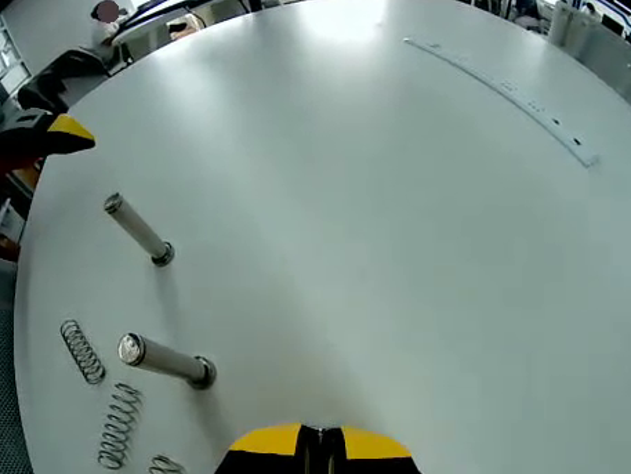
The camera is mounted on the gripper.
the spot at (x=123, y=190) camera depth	8.6 inches
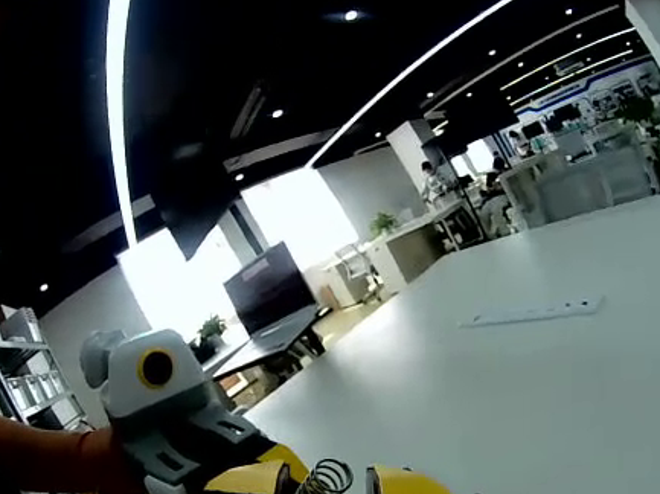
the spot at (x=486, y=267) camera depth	34.1 inches
